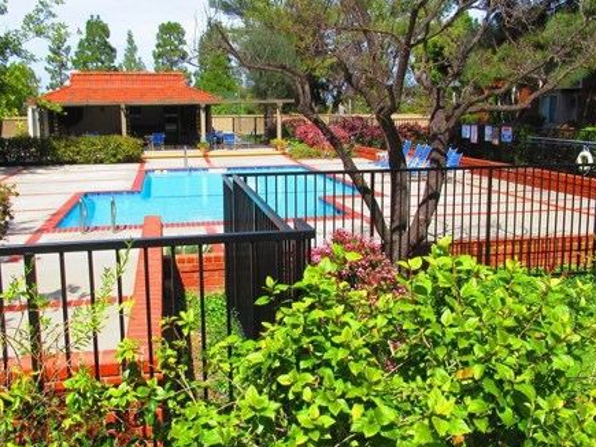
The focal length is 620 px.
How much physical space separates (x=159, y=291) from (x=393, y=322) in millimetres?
3175

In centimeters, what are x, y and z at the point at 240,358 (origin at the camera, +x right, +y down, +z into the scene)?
(-21, 49, 225)

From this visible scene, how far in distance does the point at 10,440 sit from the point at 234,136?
2955 cm

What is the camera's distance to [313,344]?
2.06 meters

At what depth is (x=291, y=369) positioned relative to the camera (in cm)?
203

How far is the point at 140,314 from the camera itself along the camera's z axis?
4.38m

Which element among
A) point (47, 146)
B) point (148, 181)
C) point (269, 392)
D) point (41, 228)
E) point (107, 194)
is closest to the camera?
point (269, 392)

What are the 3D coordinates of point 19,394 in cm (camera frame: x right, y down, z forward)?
(-98, 60, 217)

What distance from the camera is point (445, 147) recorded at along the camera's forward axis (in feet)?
23.2

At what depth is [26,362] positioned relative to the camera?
10.8 feet

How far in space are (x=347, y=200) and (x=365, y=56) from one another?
5791mm

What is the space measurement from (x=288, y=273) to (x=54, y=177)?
17366mm

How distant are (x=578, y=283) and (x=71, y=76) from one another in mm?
31227

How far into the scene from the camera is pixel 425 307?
2060mm

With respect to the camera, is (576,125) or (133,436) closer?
(133,436)

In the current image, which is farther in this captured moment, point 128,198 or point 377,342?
point 128,198

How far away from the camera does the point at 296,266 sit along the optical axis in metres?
3.00

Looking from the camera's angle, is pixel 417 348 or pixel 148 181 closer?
pixel 417 348

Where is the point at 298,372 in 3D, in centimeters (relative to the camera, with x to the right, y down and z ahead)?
(0, 47, 200)

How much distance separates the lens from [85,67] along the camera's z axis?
6954 centimetres

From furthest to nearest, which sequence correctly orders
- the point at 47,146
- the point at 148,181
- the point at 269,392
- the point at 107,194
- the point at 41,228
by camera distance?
the point at 47,146
the point at 148,181
the point at 107,194
the point at 41,228
the point at 269,392

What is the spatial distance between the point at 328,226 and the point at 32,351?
311 inches

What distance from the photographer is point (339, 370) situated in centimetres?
195
